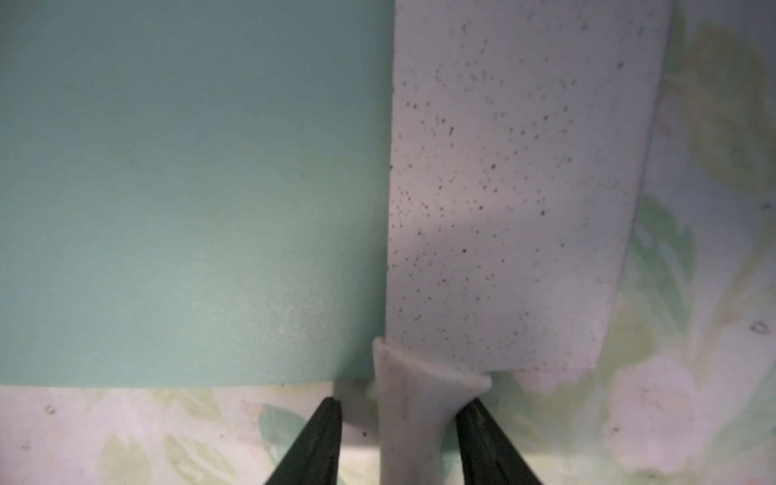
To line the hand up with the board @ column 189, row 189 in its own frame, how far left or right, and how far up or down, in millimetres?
60 mm left and 67 mm up
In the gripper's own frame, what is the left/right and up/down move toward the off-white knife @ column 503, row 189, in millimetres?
32 mm right and 67 mm up
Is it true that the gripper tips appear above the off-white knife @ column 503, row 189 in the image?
no
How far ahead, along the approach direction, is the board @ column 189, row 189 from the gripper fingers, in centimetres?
1.6 cm
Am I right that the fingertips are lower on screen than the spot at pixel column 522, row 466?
no
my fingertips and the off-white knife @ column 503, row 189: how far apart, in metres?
0.076 m
